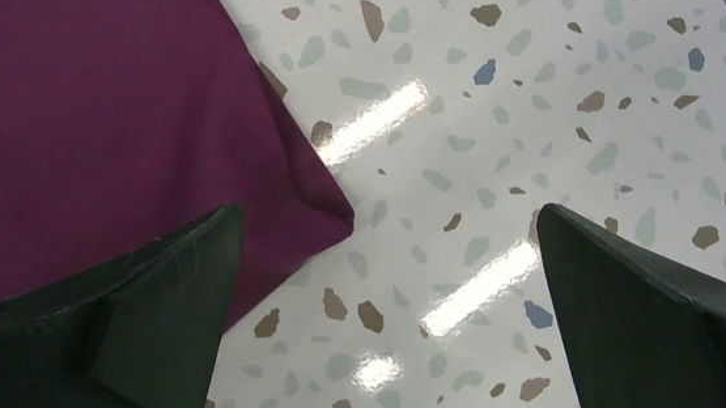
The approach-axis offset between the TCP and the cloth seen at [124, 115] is 12.9 centimetres.
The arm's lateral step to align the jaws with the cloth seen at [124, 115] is 15.8 centimetres left.
